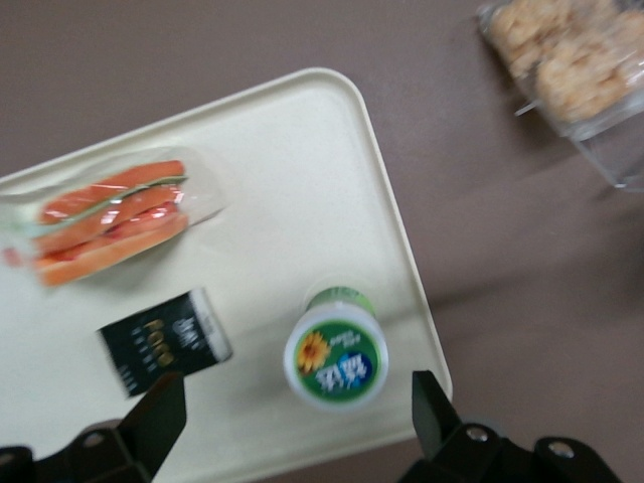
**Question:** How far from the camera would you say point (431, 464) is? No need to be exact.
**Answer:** It's roughly 0.08m from the lens.

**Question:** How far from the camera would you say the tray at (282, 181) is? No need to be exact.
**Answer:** It's roughly 0.28m from the lens.

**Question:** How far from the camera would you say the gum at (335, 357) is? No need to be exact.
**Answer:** It's roughly 0.19m from the lens.

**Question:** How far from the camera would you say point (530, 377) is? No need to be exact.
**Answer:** It's roughly 0.28m from the lens.

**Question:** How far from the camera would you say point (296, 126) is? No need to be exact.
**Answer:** It's roughly 0.28m from the lens.

